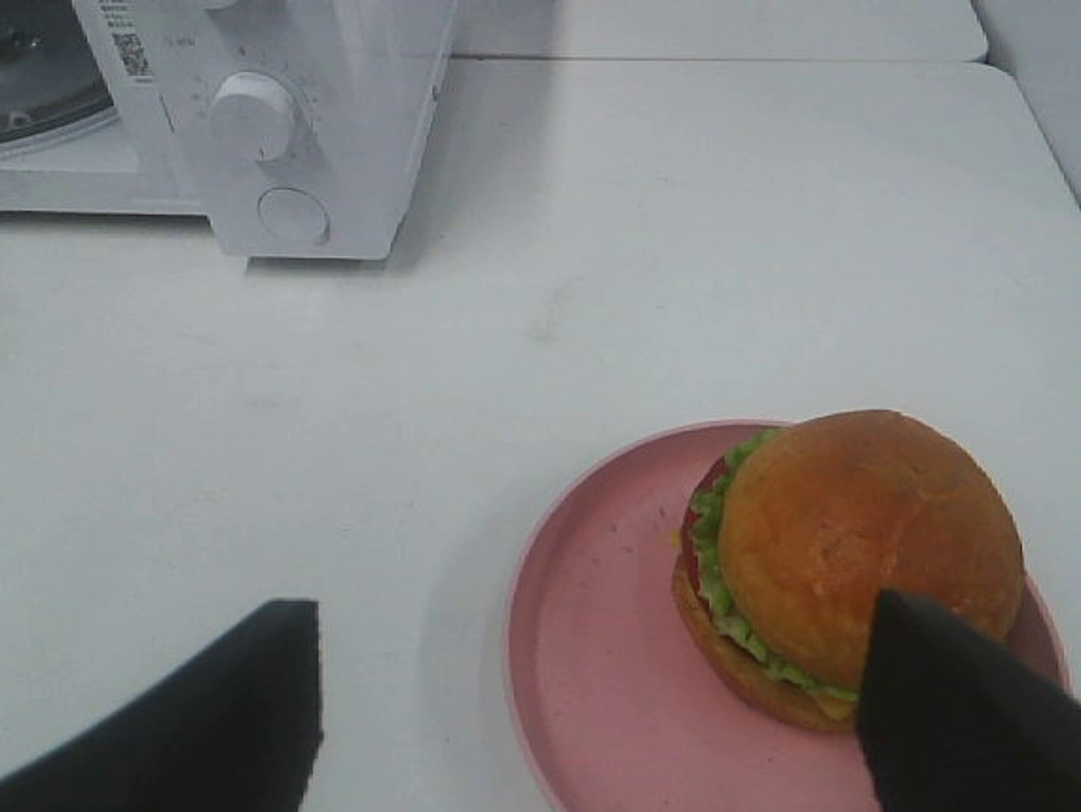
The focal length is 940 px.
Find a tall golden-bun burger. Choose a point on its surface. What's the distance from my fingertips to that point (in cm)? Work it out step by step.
Where the fingertips would meet: at (593, 664), depth ~ 12.0 cm
Tall golden-bun burger: at (829, 511), depth ~ 30.6 cm
Ahead = object depth - fingertip depth = 30.6 - 12.0 = 18.6 cm
Right of the fingertips ~ 7.7 cm
Down from the fingertips ~ -0.1 cm
Distance = sqrt(ahead**2 + right**2 + down**2) = sqrt(18.6**2 + 7.7**2 + (-0.1)**2) = 20.1 cm
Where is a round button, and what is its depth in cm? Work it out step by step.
Pixel: (294, 217)
Edges: (260, 216), (327, 216)
Apparent size = 327 - 260 = 67 px
Physical size ~ 3.5 cm
Distance = focal length * physical size / apparent size = 940 * 3.5 / 67 = 49.1 cm
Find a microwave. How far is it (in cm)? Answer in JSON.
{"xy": [274, 118], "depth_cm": 43.5}
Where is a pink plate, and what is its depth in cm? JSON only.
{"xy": [715, 807], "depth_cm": 34.5}
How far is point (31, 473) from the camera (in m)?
0.448
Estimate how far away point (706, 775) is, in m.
0.352
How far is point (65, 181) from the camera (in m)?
0.517
